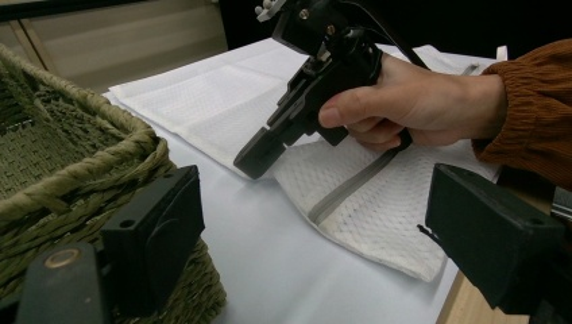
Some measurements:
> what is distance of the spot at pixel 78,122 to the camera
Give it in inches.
The camera is 5.9in from the spot at pixel 78,122.
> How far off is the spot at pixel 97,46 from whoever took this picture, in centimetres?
It's about 130.6cm away.
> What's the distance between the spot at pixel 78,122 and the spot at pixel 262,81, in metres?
I'd say 0.320m.
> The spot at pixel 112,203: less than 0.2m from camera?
yep
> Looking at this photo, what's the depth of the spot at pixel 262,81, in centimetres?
44.5cm or so.
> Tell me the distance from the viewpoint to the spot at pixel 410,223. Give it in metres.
Close to 0.217m.
